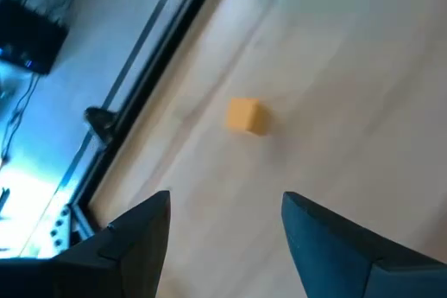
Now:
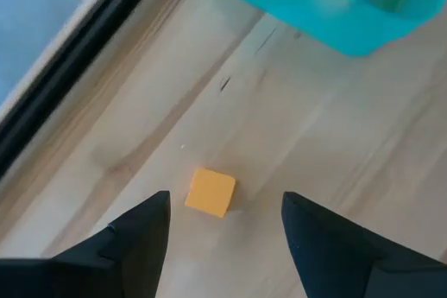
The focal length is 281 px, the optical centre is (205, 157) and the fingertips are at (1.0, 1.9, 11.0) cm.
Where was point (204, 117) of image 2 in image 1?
[244, 71]
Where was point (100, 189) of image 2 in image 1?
[179, 132]
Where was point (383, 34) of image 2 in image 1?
out of view
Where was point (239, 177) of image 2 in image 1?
[271, 107]
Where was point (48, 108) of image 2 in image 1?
[147, 92]
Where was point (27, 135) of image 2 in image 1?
[136, 110]
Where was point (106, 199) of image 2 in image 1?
[183, 137]
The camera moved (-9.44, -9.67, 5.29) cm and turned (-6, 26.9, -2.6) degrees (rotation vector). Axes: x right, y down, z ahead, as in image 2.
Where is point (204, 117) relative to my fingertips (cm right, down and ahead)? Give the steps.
Same point in image 1: (244, 71)
Lens distortion: small
Without the rotation = (244, 71) rotated by (6, -26.9, 2.6) degrees = (112, 31)
Parallax in x = 112 − 204 = -92 px
Pixels from centre = 112 − 205 = -93 px
Depth = (focal length × move right − pixels from centre × move ahead) / parallax = (281 × (-9.44) − (-93) × 5.29) / (-92) = (-2652.64 − (-491.97)) / (-92) = -2160.67 / (-92) = 23.5 cm
Right of the camera = (x − centre x) × depth / focal length = (204 − 205) × 23.5 / 281 = -0.1 cm
Down from the camera = (y − centre y) × depth / focal length = (117 − 157) × 23.5 / 281 = -3.3 cm
From the fingertips = (right, down, depth) − fingertips = (-0.1, -3.3, 23.5) − (1.0, 1.9, 11.0) = (-1.1, -5.2, 12.5) cm
Between the fingers? no
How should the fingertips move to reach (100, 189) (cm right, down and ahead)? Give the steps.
Same point in image 1: (179, 132)
Lens distortion: small
Without the rotation = (179, 132) rotated by (6, -26.9, 2.6) degrees = (28, 89)
Parallax in y = 89 − 189 = -100 px
Pixels from centre = 89 − 157 = -68 px
Depth = (focal length × move down − pixels from centre × move ahead) / parallax = (281 × (-9.67) − (-68) × 5.29) / (-100) = (-2717.27 − (-359.72)) / (-100) = -2357.55 / (-100) = 23.6 cm
Right of the camera = (x − centre x) × depth / focal length = (100 − 205) × 23.6 / 281 = -8.8 cm
Down from the camera = (y − centre y) × depth / focal length = (189 − 157) × 23.6 / 281 = 2.7 cm
From the fingertips = (right, down, depth) − fingertips = (-8.8, 2.7, 23.6) − (1.0, 1.9, 11.0) = (-9.8, 0.8, 12.6) cm
Between the fingers? no
